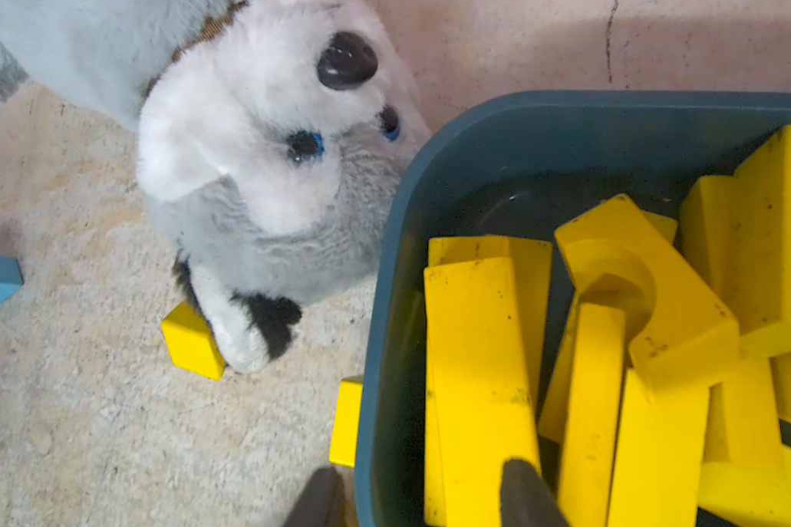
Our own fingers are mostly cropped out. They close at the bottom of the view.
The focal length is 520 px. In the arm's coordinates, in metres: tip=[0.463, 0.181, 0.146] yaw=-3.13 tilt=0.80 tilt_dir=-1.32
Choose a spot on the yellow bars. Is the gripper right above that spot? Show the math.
Yellow bars: pixel (479, 399)
Going straight down, the gripper lands at: (472, 461)
Offset right in the picture ≈ 0.003 m
Offset up in the picture ≈ 0.017 m
Picture right, in the arm's axes = (cos(yaw), sin(yaw)) = (cos(-3.13), sin(-3.13)) = (-1.000, -0.012)
Picture up, in the arm's axes = (-sin(yaw), cos(yaw)) = (0.012, -1.000)
Move = offset right × picture right + offset up × picture up = 0.003 × (-1.000, -0.012) + 0.017 × (0.012, -1.000) = (-0.003, -0.017) m
New position = tip + move = (0.463, 0.181) + (-0.003, -0.017) = (0.460, 0.164) m
Distance to move = √((-0.003)² + (-0.017)²) = 0.017 m
Lined up (within 0.02 m)? 0.017 < 0.02, so yes
